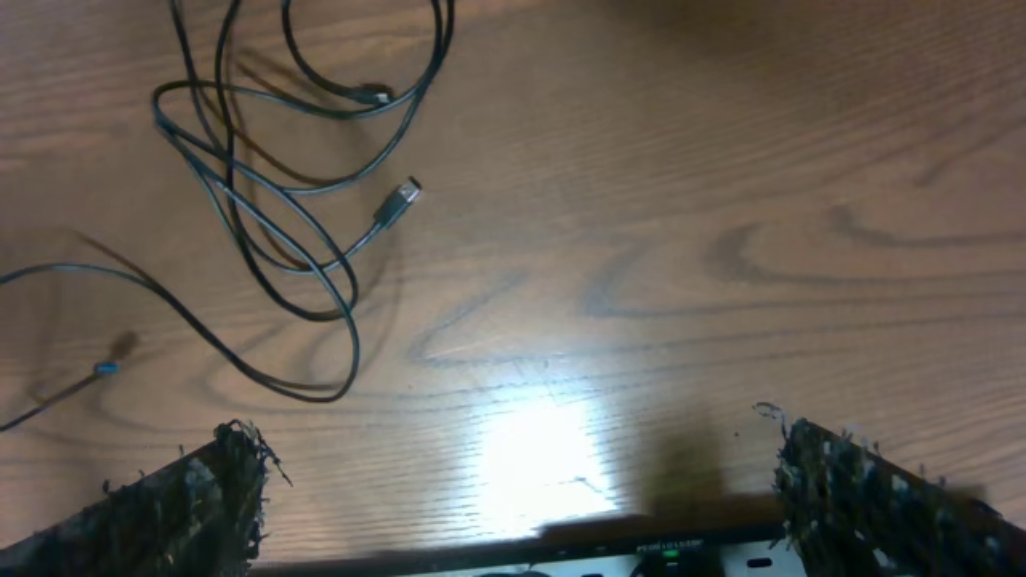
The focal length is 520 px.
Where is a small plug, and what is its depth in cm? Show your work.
Location: (404, 194)
Endpoints: (377, 223), (418, 182)
Size in pixels = √((418 - 377)² + (223 - 182)²) = 58 px
Real size ≈ 4.3 cm
Depth = focal length · real size / size in pixels = 520 · 4.3 / 58 = 38.6 cm
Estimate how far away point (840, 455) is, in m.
0.081
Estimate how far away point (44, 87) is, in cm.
43.7
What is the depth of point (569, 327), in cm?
37.5
